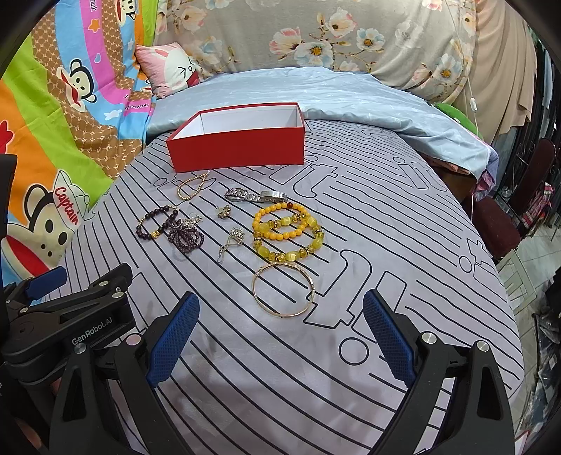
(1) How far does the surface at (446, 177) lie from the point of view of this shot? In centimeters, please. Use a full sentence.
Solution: The distance from the camera to the surface at (446, 177) is 53.4cm.
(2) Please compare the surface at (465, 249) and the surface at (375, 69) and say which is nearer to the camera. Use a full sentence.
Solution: Of the surface at (465, 249) and the surface at (375, 69), the camera is closer to the surface at (465, 249).
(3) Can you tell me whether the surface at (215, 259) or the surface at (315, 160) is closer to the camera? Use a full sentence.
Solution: Out of the surface at (215, 259) and the surface at (315, 160), closest to the camera is the surface at (215, 259).
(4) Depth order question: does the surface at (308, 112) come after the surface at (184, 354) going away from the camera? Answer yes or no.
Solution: Yes
